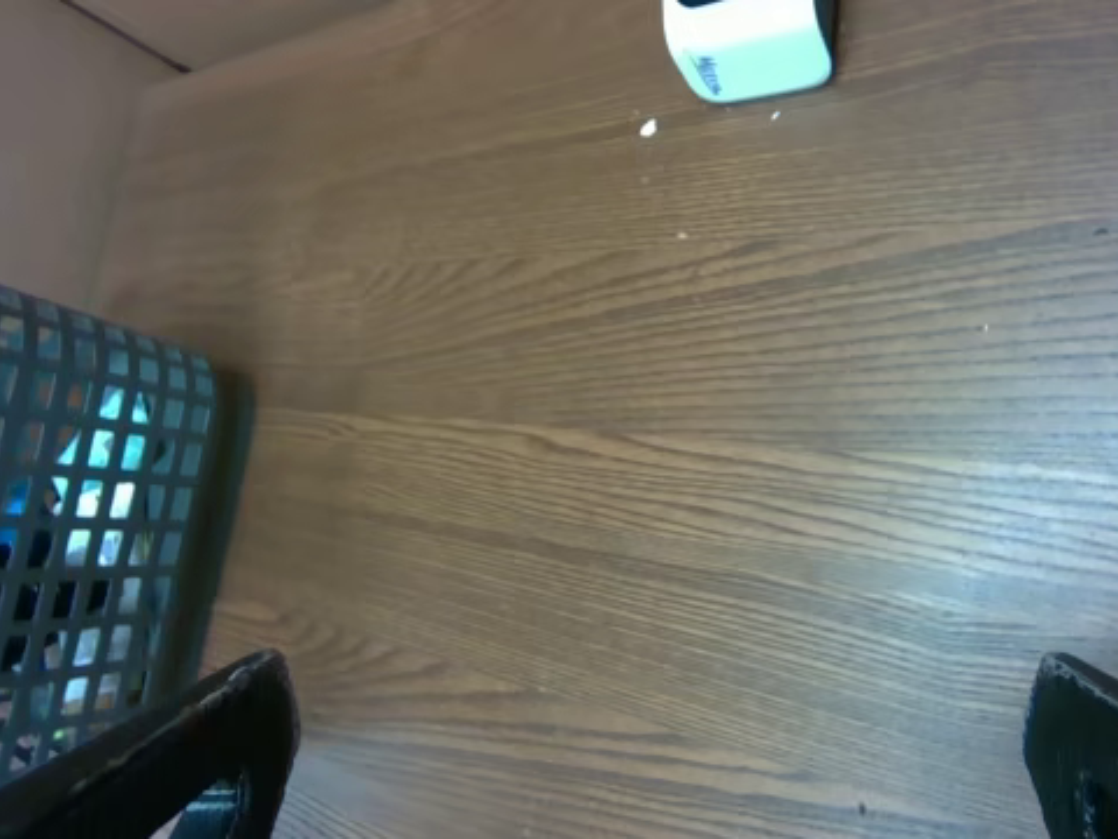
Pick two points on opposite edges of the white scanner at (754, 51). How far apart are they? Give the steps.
Physical span ≈ 9.1 cm
Endpoints: (671, 51), (832, 51)
Span in the image = 832 - 671 = 161 px
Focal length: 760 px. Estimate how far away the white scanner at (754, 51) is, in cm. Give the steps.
Distance = focal length * physical span / span in the image = 760 * 9.1 / 161 = 43.0 cm
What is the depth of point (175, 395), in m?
0.595
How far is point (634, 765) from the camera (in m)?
0.427
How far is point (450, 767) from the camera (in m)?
0.491
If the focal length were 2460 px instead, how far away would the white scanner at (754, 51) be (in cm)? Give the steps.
Distance = focal length * physical span / span in the image = 2460 * 9.1 / 161 = 139.0 cm
